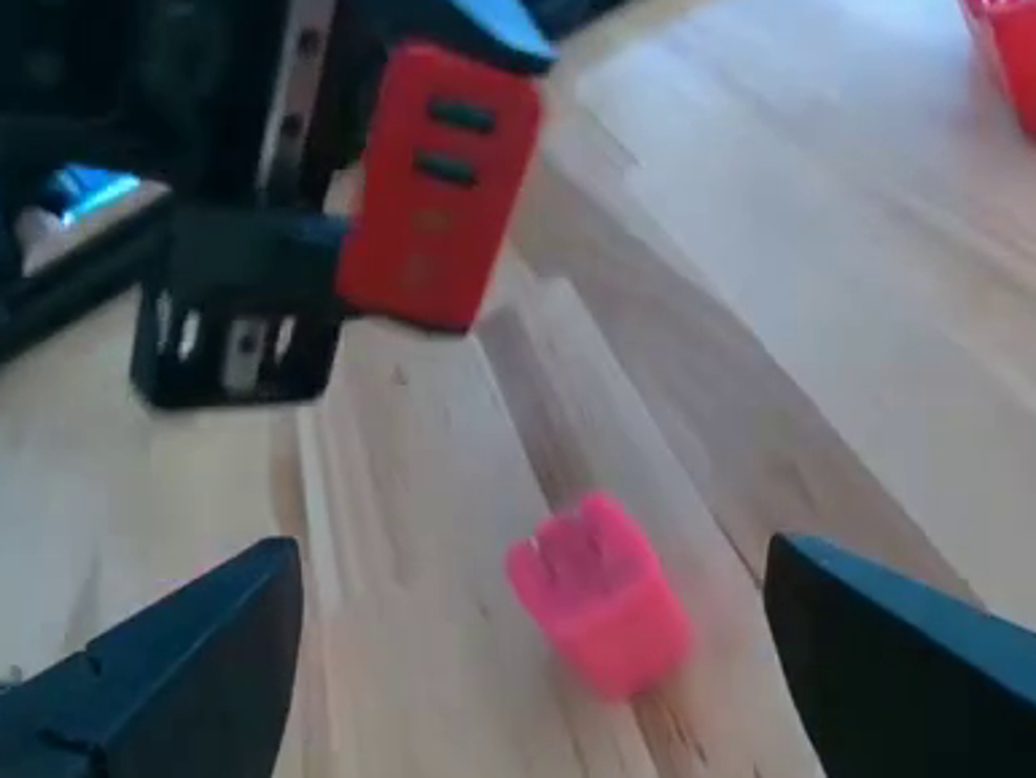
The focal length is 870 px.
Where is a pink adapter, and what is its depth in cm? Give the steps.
Location: (587, 577)
Edges: (551, 521), (657, 680)
Size in pixels = sqrt((657 - 551)^2 + (680 - 521)^2) = 191 px
Physical size ≈ 5.0 cm
Depth = focal length * physical size / size in pixels = 870 * 5.0 / 191 = 22.8 cm
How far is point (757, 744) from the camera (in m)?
0.21
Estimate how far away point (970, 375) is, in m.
0.25
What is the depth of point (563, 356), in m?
0.34
